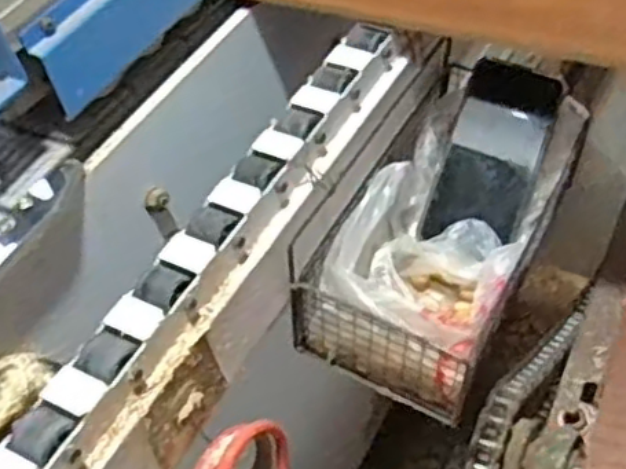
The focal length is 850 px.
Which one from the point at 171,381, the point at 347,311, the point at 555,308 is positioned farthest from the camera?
the point at 555,308

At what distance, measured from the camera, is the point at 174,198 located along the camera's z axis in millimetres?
674

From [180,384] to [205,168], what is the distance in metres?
0.233

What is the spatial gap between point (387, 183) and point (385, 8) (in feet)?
0.435

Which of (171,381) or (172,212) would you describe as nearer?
(171,381)

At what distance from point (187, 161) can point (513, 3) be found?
28.2 centimetres

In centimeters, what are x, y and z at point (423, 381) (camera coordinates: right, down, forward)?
(7.8, 10.2, 59.5)

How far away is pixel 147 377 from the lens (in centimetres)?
48.2

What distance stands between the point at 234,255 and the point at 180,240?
0.109 feet

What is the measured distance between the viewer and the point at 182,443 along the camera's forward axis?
21.15 inches

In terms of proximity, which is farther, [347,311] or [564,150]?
[564,150]

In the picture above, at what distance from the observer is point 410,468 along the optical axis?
136.0 cm

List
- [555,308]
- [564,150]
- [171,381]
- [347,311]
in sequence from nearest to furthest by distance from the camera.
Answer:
[171,381]
[347,311]
[564,150]
[555,308]

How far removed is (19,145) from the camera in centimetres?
59.8

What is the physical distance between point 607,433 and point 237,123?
14.83 inches

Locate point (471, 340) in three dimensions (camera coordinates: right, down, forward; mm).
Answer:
(108, 71, 572)

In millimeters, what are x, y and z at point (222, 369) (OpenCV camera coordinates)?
(-55, 83, 543)

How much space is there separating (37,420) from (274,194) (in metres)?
0.191

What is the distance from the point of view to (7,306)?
1.792ft

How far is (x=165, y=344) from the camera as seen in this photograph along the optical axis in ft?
1.609

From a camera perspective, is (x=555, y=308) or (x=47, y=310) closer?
(x=47, y=310)

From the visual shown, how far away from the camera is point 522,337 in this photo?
156.7 cm

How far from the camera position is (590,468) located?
0.510 meters
